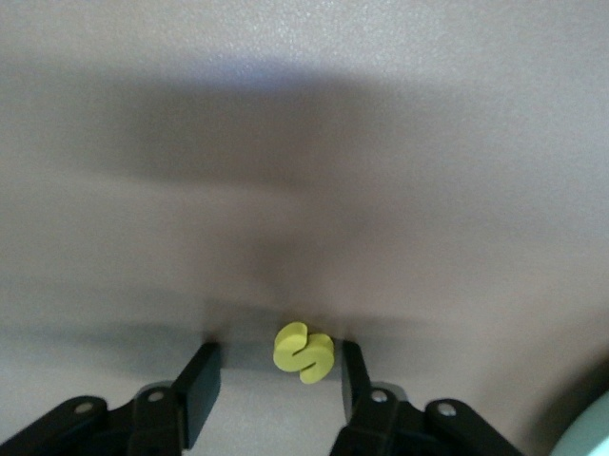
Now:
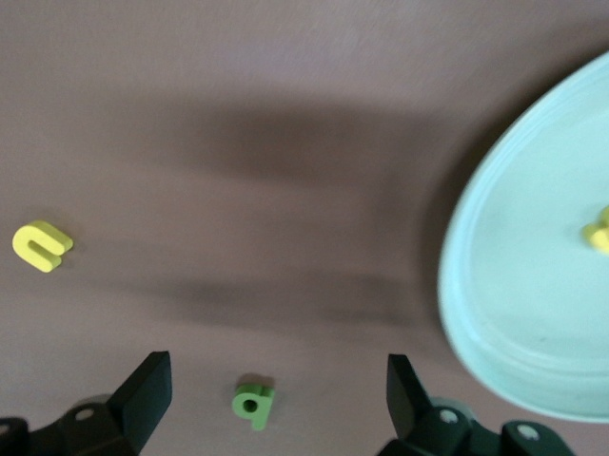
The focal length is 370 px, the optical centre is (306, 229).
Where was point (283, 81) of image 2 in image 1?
[377, 333]
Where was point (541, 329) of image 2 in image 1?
out of view
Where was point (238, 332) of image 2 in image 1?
out of view
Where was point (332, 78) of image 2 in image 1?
[431, 330]
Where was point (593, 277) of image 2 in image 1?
out of view
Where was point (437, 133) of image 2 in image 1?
[533, 375]
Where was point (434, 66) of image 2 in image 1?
[538, 320]
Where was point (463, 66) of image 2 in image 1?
[568, 320]
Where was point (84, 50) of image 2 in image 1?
[157, 306]
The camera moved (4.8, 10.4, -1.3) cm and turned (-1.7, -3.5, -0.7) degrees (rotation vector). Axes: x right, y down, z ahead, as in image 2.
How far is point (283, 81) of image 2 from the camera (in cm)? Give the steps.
Same point in image 1: (377, 333)
Lens distortion: small
Without the rotation = (377, 333) rotated by (1.7, 3.5, 0.7) degrees = (399, 324)
Parallax in y = 324 − 81 = 243 px
Pixels from centre = 324 − 229 = 95 px
Depth = (focal length × move down − pixels from centre × move ahead) ÷ parallax = (370 × 10.4 − 95 × (-1.3)) ÷ 243 = (3848 − (-123.5)) ÷ 243 = 3971.5 ÷ 243 = 16.3 cm
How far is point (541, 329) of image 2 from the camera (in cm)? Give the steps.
Same point in image 1: out of view, so can't triangulate
Depth ≈ 20.2 cm
